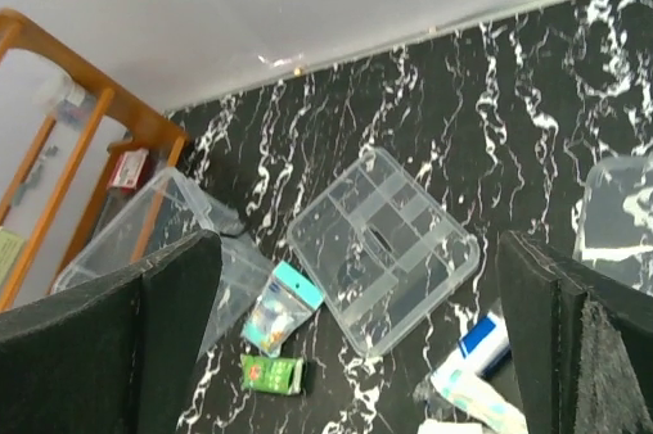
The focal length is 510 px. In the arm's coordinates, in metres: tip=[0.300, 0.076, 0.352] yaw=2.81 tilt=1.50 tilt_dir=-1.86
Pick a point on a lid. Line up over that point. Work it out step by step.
Lid: at (379, 247)
Where the gripper would land: (576, 415)
Error right in the image ≈ -0.170 m
Error up in the image ≈ 0.188 m
Image right, in the arm's axes = (cos(yaw), sin(yaw)) = (cos(2.81), sin(2.81)) = (-0.946, 0.326)
Image up, in the arm's axes = (-sin(yaw), cos(yaw)) = (-0.326, -0.946)
Move = error right · image right + error up · image up = -0.170 · (-0.946, 0.326) + 0.188 · (-0.326, -0.946) = (0.100, -0.233) m
New position = tip + move = (0.300, 0.076) + (0.100, -0.233) = (0.400, -0.157) m
Distance to move = √(0.100² + (-0.233)²) = 0.254 m
Lined up to begin with (within 0.02 m)? 0.254 ≥ 0.02, so no
